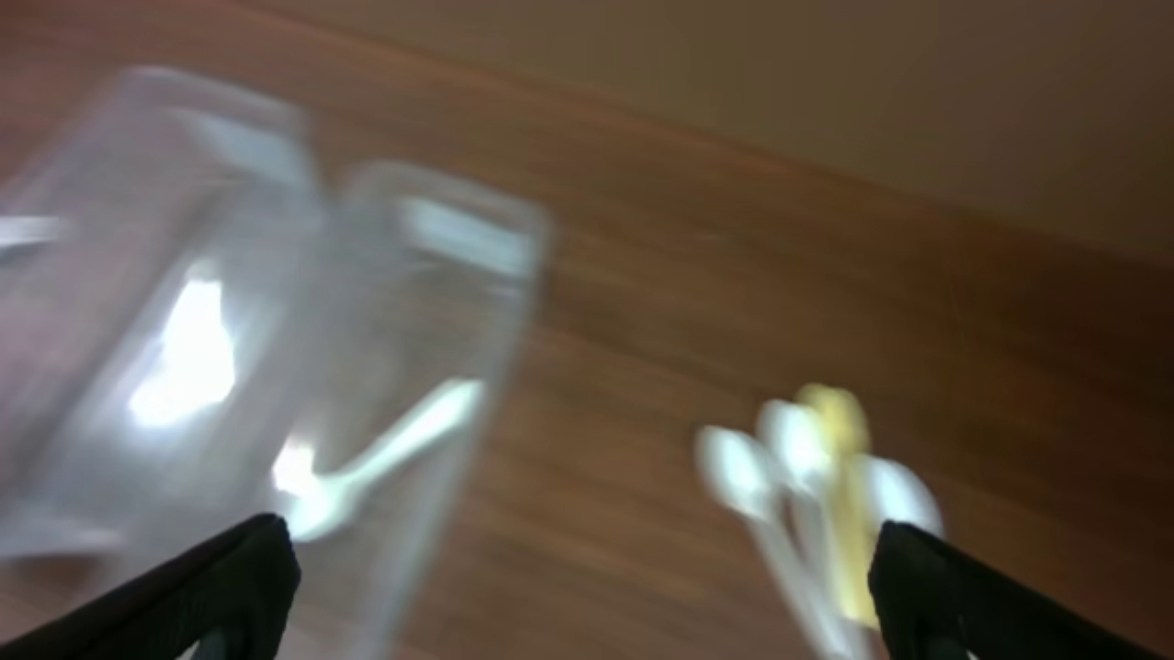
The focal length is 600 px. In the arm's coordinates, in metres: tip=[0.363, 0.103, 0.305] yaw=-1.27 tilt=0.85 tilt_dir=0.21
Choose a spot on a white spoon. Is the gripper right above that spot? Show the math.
White spoon: at (323, 497)
Going straight down, the gripper lands at: (533, 581)
Error right in the picture ≈ -0.141 m
Error up in the picture ≈ 0.051 m
Picture right, in the arm's axes = (cos(yaw), sin(yaw)) = (cos(-1.27), sin(-1.27)) = (0.296, -0.955)
Picture up, in the arm's axes = (-sin(yaw), cos(yaw)) = (0.955, 0.296)
Move = error right * picture right + error up * picture up = -0.141 * (0.296, -0.955) + 0.051 * (0.955, 0.296) = (0.007, 0.150) m
Goal = tip + move = (0.363, 0.103) + (0.007, 0.150) = (0.370, 0.253) m
Distance to move = sqrt(0.007^2 + 0.150^2) = 0.150 m
Lined up (within 0.02 m)? 0.150 >= 0.02, so no
